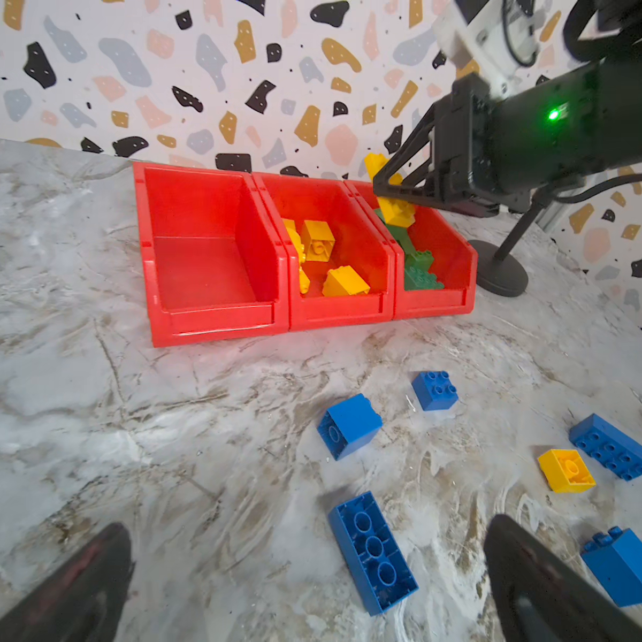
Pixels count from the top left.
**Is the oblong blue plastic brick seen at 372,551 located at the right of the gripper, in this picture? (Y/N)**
Y

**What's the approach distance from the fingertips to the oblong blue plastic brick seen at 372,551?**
about 10.1 centimetres

